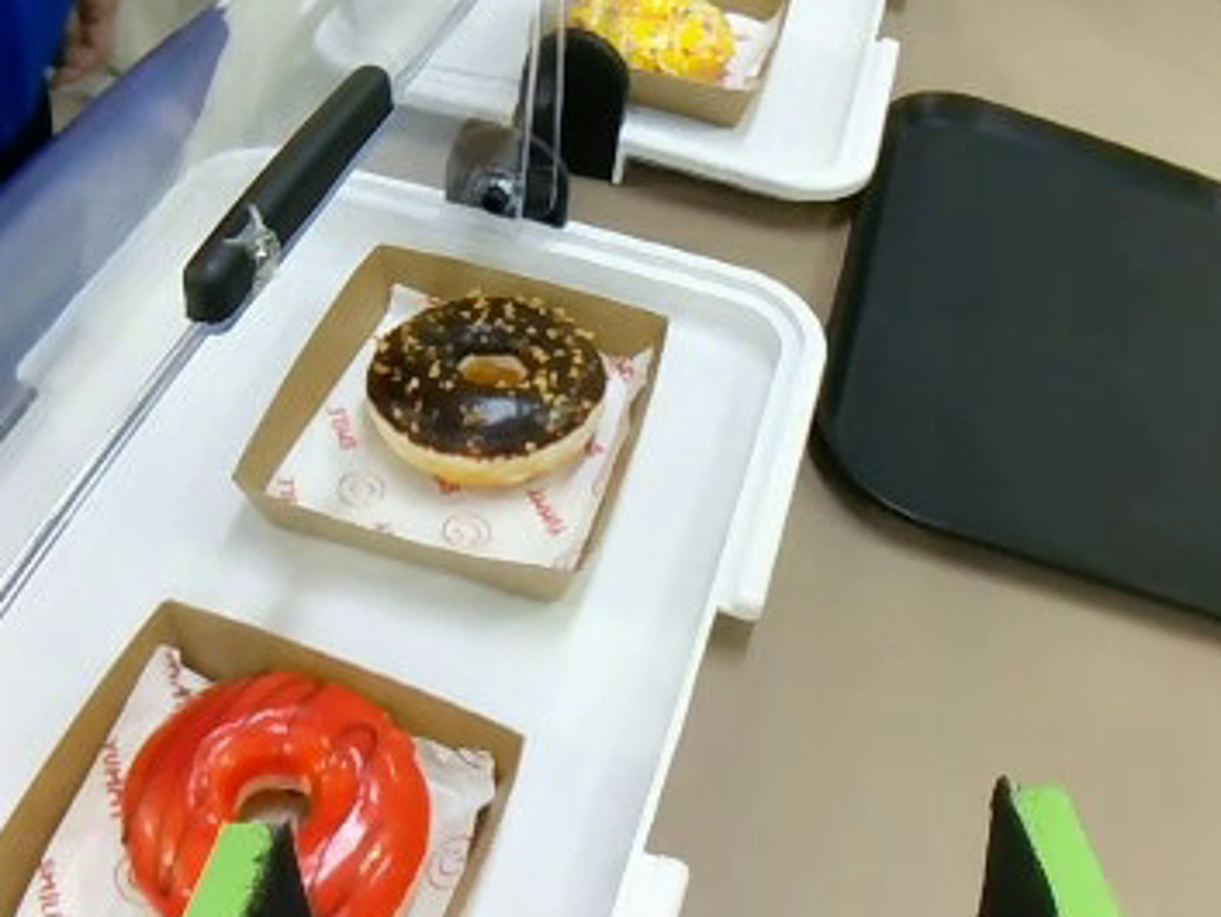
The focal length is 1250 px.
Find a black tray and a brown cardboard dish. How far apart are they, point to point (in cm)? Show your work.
Black tray: at (1077, 368), depth ≈ 56.9 cm
Brown cardboard dish: at (624, 330), depth ≈ 53.0 cm
Offset in the image plane ≈ 22.3 cm
Depth offset = 56.9 - 53.0 = 3.9 cm
Total distance = √(offset in the image plane² + depth offset²) = √(22.3² + 3.9²) = 22.6 cm
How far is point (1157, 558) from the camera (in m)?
0.49
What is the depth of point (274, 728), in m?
0.36
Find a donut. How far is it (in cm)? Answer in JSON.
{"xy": [292, 731], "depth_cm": 36.4}
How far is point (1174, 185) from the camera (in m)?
0.68
